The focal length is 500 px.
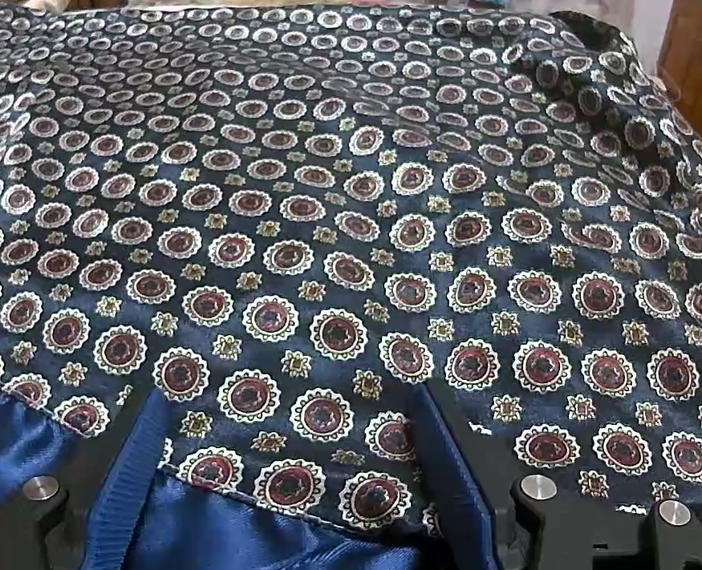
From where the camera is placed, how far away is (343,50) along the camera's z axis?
0.264 metres

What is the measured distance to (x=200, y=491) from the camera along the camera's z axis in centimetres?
10.1

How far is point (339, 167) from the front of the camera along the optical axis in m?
0.185

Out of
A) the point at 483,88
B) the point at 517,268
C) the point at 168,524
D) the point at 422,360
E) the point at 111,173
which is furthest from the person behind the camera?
the point at 483,88

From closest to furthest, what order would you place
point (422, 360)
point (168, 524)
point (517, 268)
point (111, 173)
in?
point (168, 524) → point (422, 360) → point (517, 268) → point (111, 173)

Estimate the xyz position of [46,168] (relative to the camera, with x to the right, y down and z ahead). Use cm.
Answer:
(-13.0, -5.0, 18.0)

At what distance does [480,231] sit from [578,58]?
0.133m

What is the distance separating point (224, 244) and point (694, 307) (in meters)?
0.161

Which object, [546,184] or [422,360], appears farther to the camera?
[546,184]

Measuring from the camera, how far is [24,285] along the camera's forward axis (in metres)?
0.139

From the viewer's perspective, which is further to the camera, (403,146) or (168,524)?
(403,146)

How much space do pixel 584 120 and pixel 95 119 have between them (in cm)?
23.8

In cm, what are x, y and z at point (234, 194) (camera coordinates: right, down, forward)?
(-4.2, -3.3, 17.3)

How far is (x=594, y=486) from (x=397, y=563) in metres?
0.049

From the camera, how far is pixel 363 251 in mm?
156

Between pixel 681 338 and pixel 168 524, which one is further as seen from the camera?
pixel 681 338

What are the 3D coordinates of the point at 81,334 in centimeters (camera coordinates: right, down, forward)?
(-7.8, 1.5, 12.8)

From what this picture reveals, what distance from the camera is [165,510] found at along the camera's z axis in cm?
9.7

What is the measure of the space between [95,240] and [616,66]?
24.7cm

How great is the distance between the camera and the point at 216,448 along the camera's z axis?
108mm

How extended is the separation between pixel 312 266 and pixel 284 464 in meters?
0.064

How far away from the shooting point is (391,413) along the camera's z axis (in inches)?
4.60

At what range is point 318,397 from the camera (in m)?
0.120
